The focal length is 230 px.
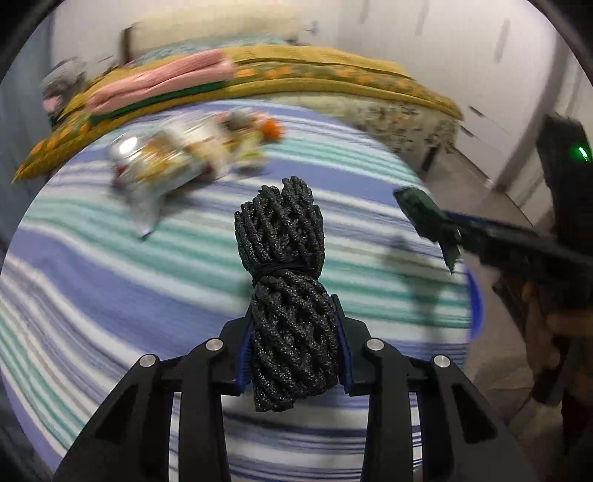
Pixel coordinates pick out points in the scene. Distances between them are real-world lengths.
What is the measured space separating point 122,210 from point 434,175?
5.033 feet

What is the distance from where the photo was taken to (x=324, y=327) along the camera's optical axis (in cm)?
8.7

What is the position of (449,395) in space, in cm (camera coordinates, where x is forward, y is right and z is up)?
(4.7, 4.7, -4.6)

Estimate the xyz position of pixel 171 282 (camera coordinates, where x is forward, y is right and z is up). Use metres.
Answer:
(0.158, -0.098, -0.027)

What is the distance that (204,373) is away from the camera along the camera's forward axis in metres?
0.06

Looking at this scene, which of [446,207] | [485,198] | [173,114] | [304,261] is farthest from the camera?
[485,198]

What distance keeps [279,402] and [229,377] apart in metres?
0.03

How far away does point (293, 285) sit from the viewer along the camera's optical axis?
0.10 metres

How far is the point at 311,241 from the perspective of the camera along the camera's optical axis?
11.4 centimetres

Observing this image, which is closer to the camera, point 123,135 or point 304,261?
point 304,261

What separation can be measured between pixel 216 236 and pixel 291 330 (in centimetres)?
13.2

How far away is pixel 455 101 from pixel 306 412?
217.2 centimetres

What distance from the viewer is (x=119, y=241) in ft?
0.56

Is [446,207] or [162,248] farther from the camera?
[446,207]

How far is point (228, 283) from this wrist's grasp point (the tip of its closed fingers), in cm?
6.3

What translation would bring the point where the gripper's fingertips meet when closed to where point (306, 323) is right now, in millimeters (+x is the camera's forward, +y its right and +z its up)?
(-41, 5, 4)

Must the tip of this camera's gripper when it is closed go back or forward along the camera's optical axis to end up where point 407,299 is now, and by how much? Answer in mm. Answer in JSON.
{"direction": "forward", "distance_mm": 44}

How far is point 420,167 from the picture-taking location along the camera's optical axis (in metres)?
1.23

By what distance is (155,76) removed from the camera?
0.995ft

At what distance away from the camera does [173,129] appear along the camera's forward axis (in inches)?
7.38

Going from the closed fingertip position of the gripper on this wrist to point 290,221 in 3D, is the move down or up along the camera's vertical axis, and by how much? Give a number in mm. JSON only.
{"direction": "up", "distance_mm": 48}

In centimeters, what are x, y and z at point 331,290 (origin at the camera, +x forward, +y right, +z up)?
(17.2, 2.7, -3.3)

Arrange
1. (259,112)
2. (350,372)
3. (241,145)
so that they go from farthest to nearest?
(259,112) > (241,145) > (350,372)

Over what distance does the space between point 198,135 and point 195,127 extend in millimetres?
18

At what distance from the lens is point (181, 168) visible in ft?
0.59

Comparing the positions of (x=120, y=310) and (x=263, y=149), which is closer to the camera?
(x=120, y=310)

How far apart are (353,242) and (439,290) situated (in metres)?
0.10
